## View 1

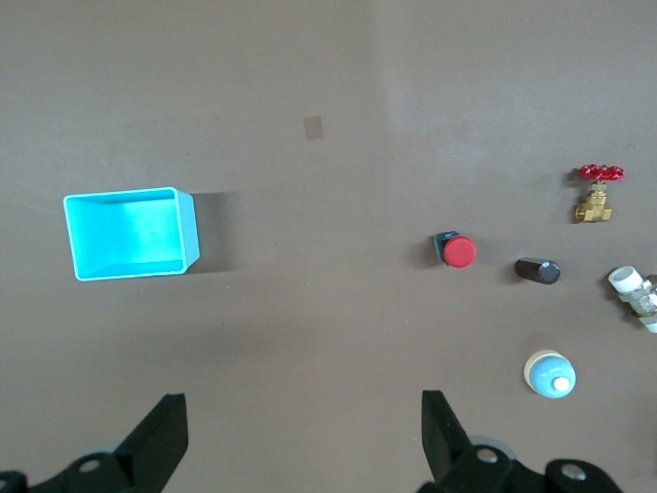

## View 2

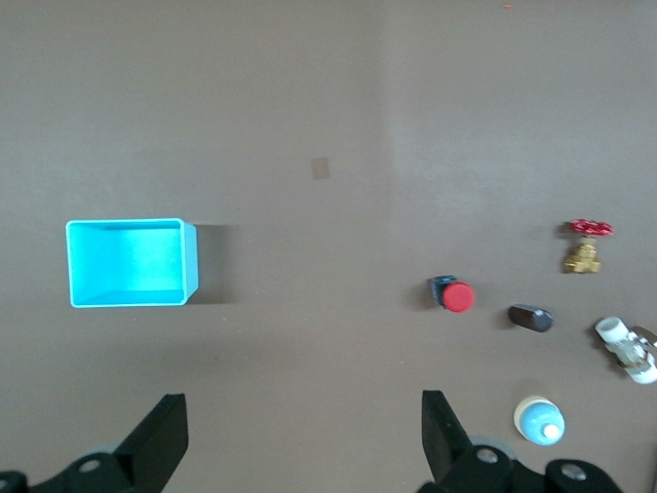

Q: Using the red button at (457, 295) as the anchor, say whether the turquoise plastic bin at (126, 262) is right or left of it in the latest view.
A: left
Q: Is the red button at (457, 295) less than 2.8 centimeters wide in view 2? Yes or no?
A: No.
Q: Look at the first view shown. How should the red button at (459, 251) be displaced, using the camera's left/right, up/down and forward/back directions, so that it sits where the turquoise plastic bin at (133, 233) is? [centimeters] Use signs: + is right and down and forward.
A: -43, -2, 8
